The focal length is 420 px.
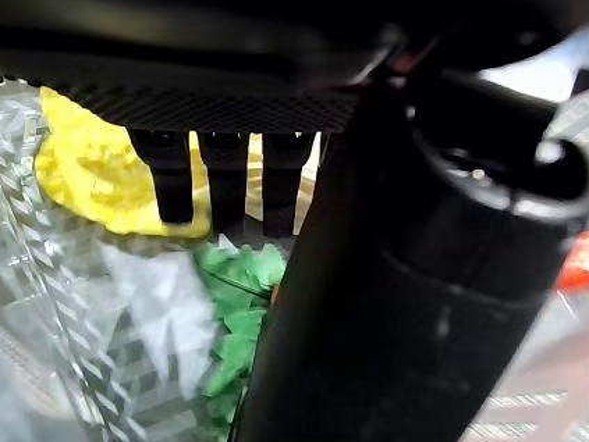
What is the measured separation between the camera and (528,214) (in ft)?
0.17

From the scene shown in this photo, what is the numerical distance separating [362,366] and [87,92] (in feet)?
0.20

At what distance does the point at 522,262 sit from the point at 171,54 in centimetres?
5.1

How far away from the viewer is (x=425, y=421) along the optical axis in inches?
2.78

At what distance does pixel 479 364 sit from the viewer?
2.52 inches

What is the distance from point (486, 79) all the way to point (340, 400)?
0.174 ft

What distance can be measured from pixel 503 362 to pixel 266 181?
0.10m

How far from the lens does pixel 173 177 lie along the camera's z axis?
0.15m

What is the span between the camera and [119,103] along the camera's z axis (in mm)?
71

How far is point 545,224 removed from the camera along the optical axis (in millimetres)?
53

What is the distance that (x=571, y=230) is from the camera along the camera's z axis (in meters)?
0.05

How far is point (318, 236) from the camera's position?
0.07 meters

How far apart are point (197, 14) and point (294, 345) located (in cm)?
5.3

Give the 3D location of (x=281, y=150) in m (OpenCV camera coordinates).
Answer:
(-0.004, -0.023, 0.137)

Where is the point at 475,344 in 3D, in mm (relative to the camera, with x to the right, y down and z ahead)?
(26, 18, 62)

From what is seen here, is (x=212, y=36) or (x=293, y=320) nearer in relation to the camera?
(x=212, y=36)

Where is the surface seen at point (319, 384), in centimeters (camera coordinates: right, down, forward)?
(0.4, 2.8, 7.1)

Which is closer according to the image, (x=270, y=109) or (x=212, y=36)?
(x=212, y=36)

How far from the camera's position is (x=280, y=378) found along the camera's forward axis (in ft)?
0.25

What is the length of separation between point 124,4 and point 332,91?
3.0 centimetres
